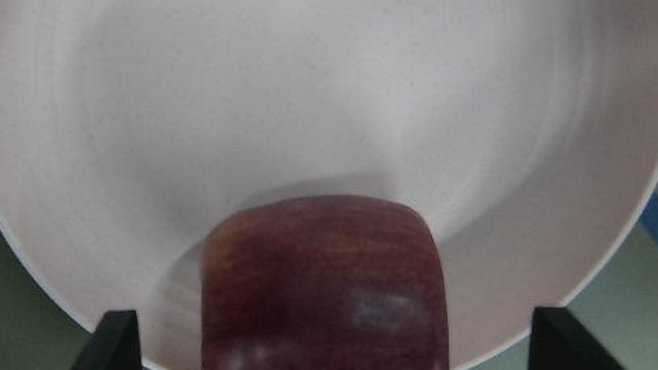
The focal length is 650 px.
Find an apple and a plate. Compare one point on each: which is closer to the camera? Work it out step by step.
Apple: at (323, 348), depth ≈ 15.1 cm
Plate: at (316, 50), depth ≈ 19.5 cm
Compare the depths: 15.1 < 19.5
Answer: apple
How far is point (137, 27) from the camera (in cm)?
18.7
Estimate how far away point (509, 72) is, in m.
0.200
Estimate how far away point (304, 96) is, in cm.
20.0
